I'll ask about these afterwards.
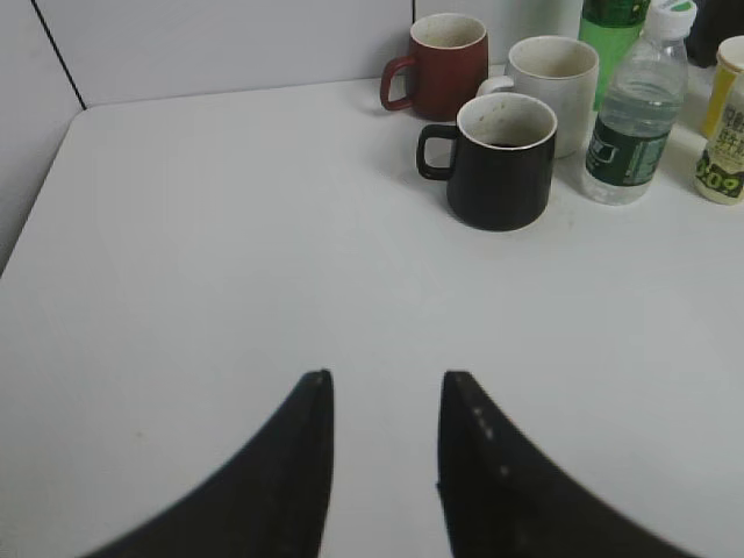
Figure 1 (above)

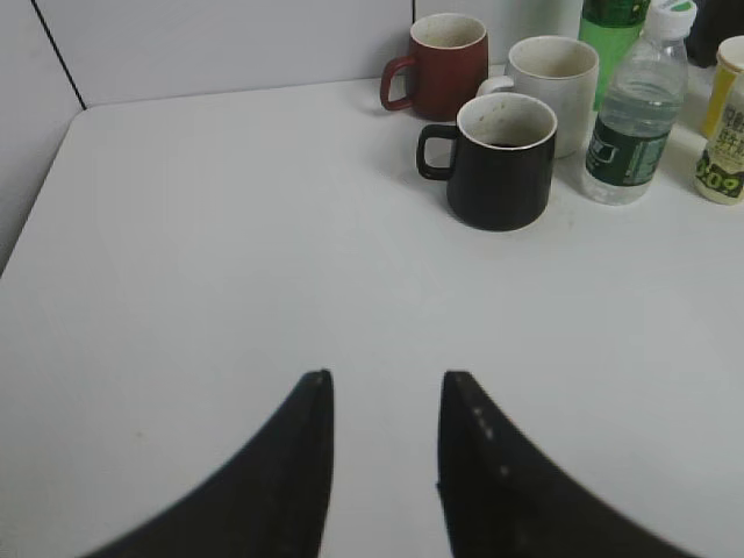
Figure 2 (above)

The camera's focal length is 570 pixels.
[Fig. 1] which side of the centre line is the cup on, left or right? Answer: right
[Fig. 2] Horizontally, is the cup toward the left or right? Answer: right
